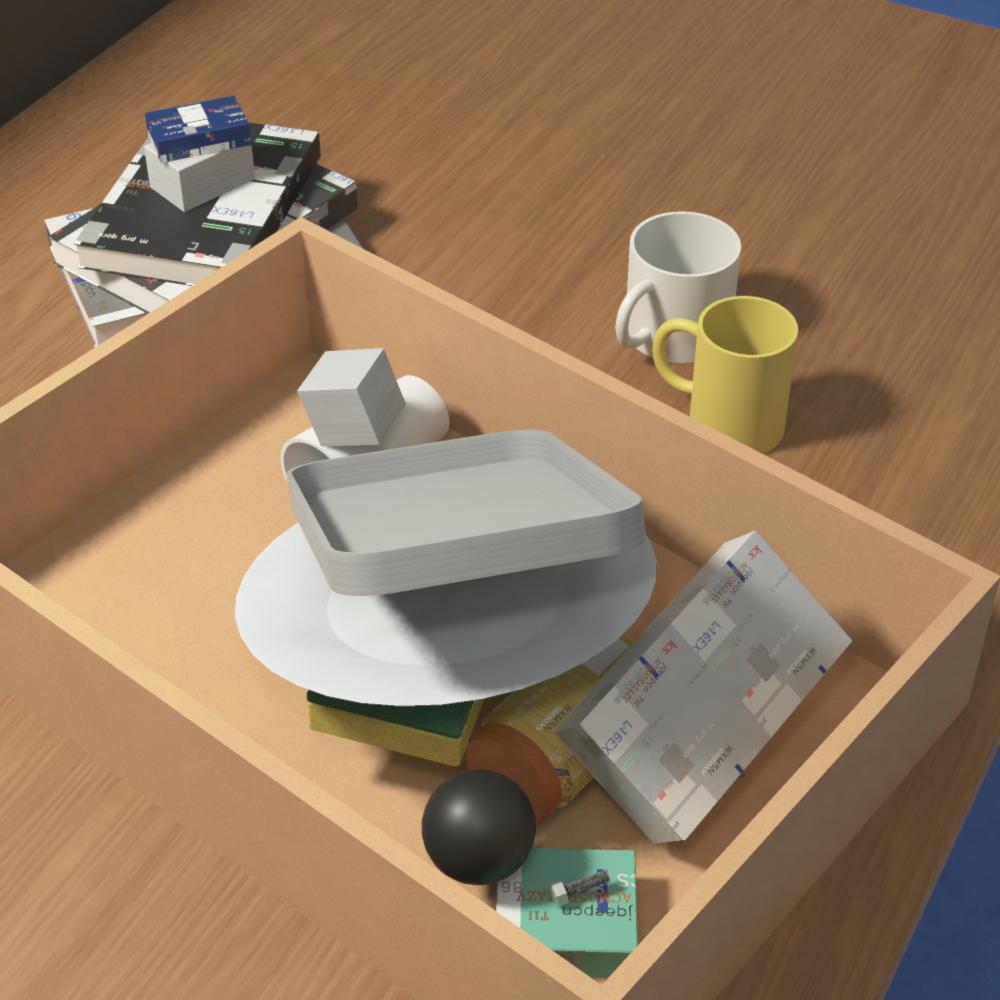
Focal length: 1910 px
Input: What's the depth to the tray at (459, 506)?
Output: 118.8 centimetres.
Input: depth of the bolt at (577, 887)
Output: 110.3 centimetres.
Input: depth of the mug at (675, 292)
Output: 147.1 centimetres.
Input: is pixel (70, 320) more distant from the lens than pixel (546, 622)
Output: Yes.
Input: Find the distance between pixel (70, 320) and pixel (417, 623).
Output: 54.0 centimetres.
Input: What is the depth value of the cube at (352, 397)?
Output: 128.5 centimetres.
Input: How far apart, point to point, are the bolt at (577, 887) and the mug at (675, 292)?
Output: 54.0 centimetres.
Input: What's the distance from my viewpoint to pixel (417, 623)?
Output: 116.7 centimetres.
